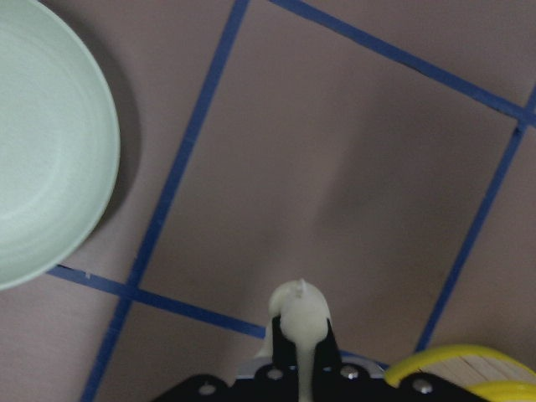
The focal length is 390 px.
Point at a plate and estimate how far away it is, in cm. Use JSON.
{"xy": [59, 116], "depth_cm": 26.3}
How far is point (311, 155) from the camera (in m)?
0.293
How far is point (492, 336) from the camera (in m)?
0.336
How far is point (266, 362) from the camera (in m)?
0.124
